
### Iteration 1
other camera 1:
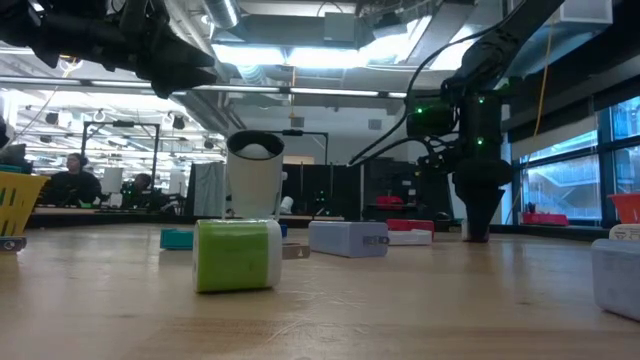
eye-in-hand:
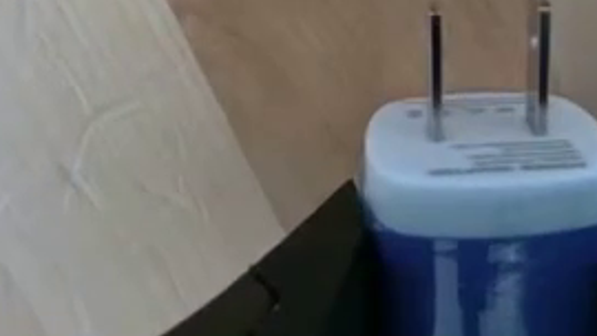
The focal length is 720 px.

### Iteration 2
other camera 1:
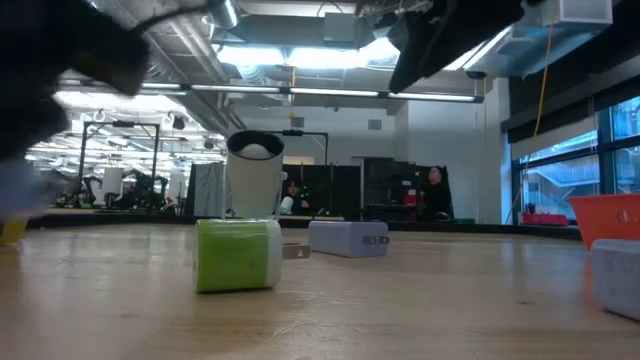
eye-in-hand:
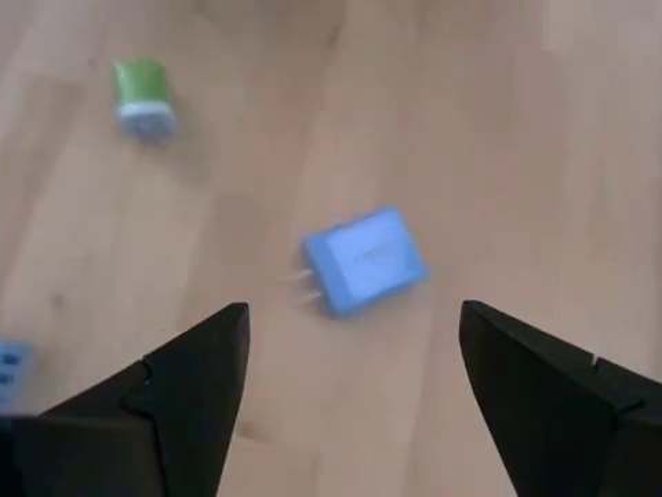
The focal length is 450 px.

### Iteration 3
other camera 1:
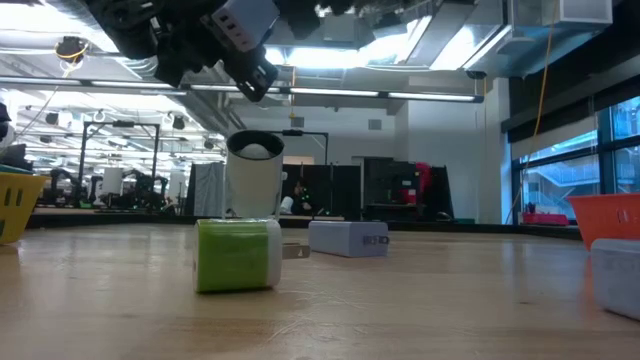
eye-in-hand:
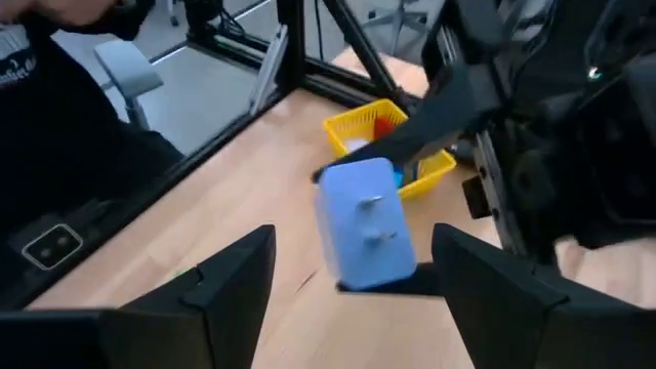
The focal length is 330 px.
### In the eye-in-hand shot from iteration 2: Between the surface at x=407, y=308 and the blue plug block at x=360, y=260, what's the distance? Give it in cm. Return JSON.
{"answer_cm": 4.8}

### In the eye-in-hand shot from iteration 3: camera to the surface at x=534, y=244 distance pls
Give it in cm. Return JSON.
{"answer_cm": 13.8}

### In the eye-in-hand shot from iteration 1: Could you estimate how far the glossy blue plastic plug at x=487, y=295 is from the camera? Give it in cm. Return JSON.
{"answer_cm": 7.9}

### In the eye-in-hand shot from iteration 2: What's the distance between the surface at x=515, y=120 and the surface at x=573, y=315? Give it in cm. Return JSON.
{"answer_cm": 13.1}

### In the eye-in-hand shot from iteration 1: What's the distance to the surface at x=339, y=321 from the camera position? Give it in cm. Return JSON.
{"answer_cm": 7.2}

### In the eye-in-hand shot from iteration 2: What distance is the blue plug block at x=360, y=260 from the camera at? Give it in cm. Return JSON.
{"answer_cm": 23.5}

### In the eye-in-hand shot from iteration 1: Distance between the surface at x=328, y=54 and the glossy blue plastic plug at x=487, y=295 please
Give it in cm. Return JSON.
{"answer_cm": 3.9}

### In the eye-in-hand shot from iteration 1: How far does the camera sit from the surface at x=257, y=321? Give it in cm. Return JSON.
{"answer_cm": 6.7}

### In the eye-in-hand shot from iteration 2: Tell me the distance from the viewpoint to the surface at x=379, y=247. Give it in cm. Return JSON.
{"answer_cm": 23.9}

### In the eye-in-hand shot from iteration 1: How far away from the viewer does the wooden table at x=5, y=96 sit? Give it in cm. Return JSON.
{"answer_cm": 11.0}

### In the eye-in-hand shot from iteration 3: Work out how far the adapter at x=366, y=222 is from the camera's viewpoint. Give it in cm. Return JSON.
{"answer_cm": 11.8}

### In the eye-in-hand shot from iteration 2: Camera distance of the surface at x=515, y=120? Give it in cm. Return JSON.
{"answer_cm": 30.0}

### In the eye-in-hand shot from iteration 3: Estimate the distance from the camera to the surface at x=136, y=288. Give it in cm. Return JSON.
{"answer_cm": 36.4}

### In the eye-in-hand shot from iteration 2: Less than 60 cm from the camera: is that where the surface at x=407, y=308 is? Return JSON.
{"answer": true}

